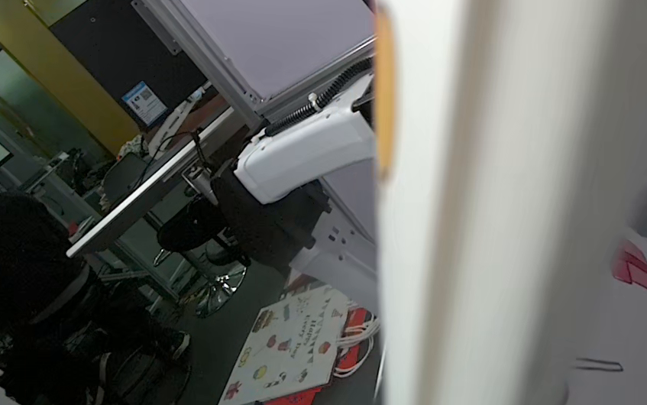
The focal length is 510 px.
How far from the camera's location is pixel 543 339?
4.4 cm

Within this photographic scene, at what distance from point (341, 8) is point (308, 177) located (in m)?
0.39

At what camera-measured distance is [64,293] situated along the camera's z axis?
280.3 centimetres

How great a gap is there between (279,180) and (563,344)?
17.38 inches

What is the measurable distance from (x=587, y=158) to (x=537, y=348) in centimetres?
1.6

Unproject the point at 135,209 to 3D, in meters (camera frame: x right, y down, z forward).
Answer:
(-0.339, 0.001, 1.049)

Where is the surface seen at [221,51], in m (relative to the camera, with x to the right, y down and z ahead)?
(-0.164, -0.238, 0.865)

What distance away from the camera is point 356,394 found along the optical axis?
0.88 meters

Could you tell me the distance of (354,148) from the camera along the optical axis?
0.41 meters

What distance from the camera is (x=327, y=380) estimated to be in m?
0.94

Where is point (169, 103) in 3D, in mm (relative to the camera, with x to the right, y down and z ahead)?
(-280, -181, 1010)

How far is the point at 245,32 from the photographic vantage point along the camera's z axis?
830 millimetres

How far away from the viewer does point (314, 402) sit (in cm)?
94.3

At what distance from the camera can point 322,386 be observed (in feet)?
3.10

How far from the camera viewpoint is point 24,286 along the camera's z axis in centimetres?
268.2
